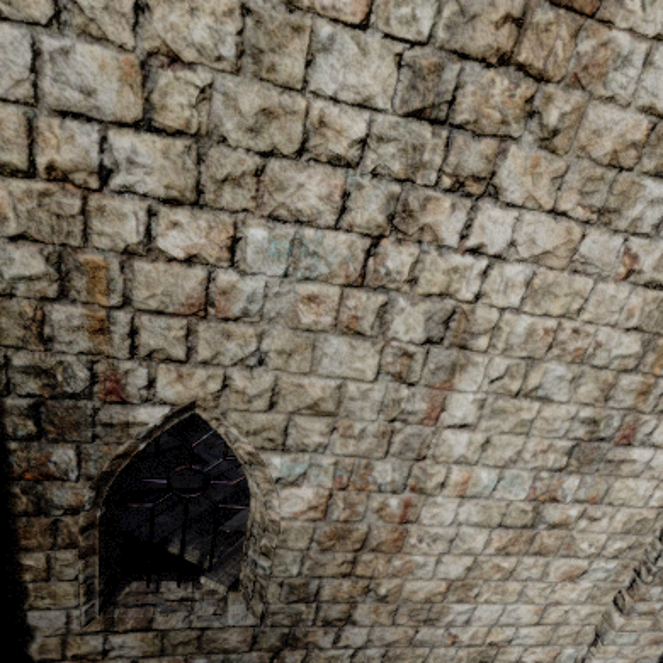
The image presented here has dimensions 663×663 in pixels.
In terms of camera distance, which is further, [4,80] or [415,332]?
[415,332]

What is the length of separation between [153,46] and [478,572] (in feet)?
22.0

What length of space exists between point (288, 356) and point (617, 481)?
4.58 m

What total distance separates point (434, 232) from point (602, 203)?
5.16 feet

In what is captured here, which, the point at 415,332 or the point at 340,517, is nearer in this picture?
the point at 415,332

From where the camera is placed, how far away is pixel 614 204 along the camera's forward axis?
196 inches

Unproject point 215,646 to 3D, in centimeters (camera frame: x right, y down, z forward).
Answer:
(-152, 414, 675)

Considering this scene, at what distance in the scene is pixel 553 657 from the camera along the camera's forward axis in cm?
798

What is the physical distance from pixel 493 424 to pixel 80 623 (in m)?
5.34

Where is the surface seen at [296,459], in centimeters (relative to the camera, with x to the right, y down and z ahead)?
(-37, 140, 573)

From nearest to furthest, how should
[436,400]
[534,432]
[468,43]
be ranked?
[468,43], [436,400], [534,432]

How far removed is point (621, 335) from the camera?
5624 millimetres

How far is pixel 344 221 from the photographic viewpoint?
4704mm

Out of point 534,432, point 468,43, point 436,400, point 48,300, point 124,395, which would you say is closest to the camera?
point 468,43

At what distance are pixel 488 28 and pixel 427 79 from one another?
21.6 inches

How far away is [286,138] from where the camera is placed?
4.36m

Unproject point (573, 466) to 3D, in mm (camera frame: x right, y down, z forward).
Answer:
(2954, 1664, 6327)

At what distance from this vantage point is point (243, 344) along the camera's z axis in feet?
16.6

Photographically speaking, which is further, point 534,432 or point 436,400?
point 534,432

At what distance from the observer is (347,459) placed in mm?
5806

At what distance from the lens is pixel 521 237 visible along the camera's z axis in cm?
501

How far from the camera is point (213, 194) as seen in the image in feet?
14.6

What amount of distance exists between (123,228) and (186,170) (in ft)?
2.22
